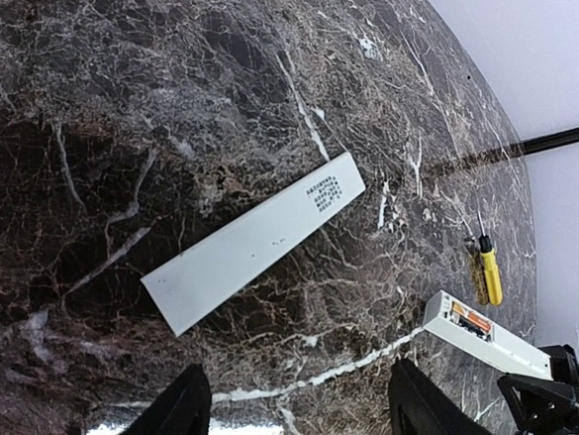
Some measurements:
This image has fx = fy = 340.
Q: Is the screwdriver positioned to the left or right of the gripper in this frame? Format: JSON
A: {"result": "right"}
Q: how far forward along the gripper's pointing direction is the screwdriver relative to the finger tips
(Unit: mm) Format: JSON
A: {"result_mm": 233}
